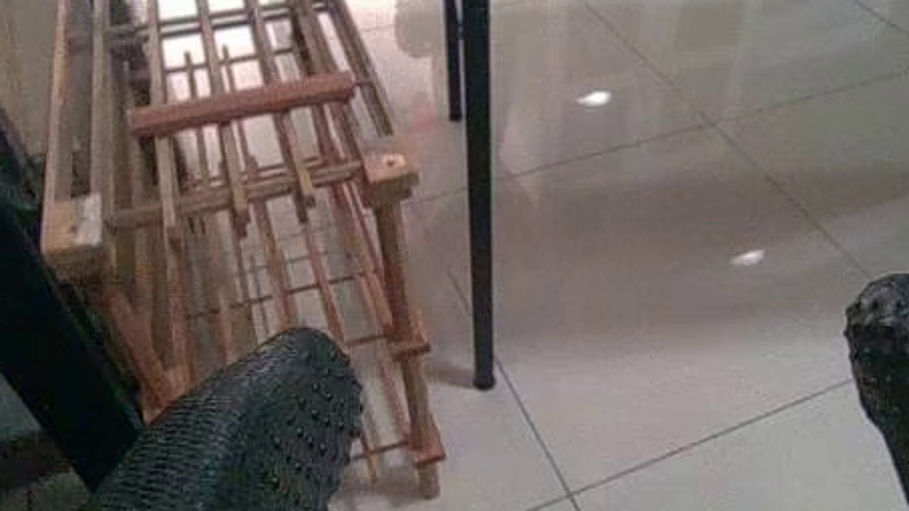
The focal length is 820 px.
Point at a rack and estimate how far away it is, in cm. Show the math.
Position in the image: (230, 182)
Endpoints: (44, 219), (414, 184)
Span in pixels = √((414 - 44)² + (219 - 184)²) = 372 px
True span ≈ 23.7 cm
Distance from the camera = focal length × true span / span in pixels = 820 × 23.7 / 372 = 52.2 cm
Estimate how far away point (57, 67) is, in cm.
62.8
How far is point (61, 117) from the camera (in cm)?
58.9
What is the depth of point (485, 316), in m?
0.90
